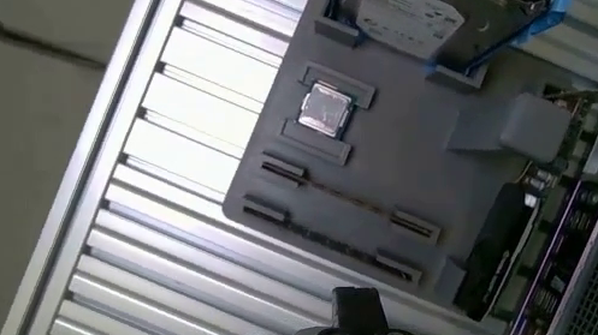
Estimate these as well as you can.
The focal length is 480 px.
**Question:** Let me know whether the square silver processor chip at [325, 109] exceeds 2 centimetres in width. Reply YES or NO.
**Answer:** YES

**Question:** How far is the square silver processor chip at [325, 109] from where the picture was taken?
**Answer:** 35.8 centimetres

